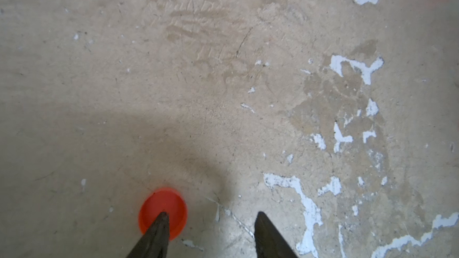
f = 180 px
Your fingertips get to the red cap located at x=163, y=201 if you move the hand one inch left, zero inches up and zero inches forward.
